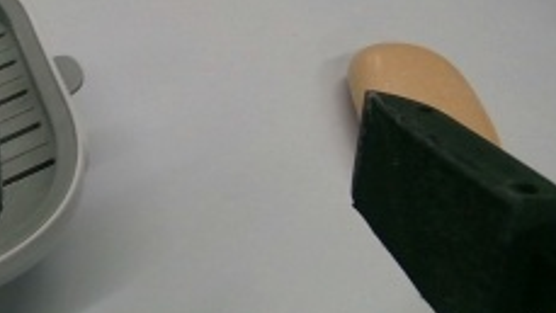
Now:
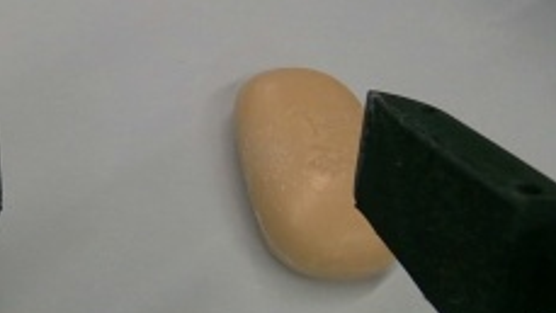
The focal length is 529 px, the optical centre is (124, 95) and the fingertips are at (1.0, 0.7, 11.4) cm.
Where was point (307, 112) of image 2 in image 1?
[417, 81]
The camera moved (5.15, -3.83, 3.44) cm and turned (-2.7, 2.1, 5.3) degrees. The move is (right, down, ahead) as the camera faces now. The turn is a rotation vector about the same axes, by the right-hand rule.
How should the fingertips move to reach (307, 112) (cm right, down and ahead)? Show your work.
In image 1: (417, 81)
Lens distortion: small
Corrected for the turn = (417, 81) rotated by (2.7, -2.1, -5.3) degrees = (390, 31)
Disparity in x = 390 - 307 = 83 px
Pixels from centre = 390 - 124 = 266 px
Depth = (focal length · move right - pixels from centre · move ahead) / disparity = (529 · 5.15 - 266 · 3.44) / 83 = (2724.35 - 915.04) / 83 = 1809.31 / 83 = 21.8 cm
Right of the camera = (x - centre x) · depth / focal length = (307 - 124) · 21.8 / 529 = 7.5 cm
Down from the camera = (y - centre y) · depth / focal length = (112 - 95) · 21.8 / 529 = 0.7 cm
Offset = (right, down, depth) - fingertips = (7.5, 0.7, 21.8) - (1.0, 0.7, 11.4) = (6.5, 0.0, 10.4) cm
Between the fingers? no
